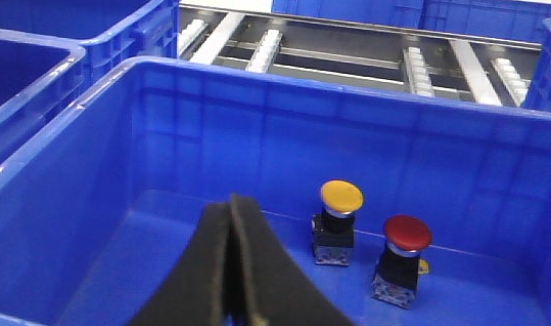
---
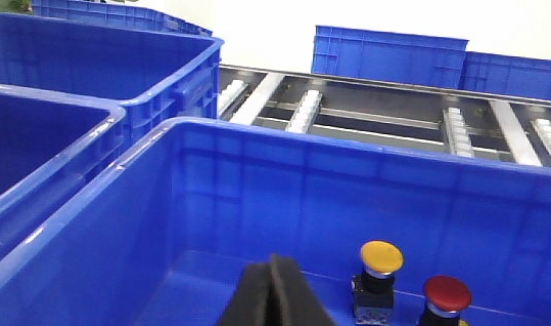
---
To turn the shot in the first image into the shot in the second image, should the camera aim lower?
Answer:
no
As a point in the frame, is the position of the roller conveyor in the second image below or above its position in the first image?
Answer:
below
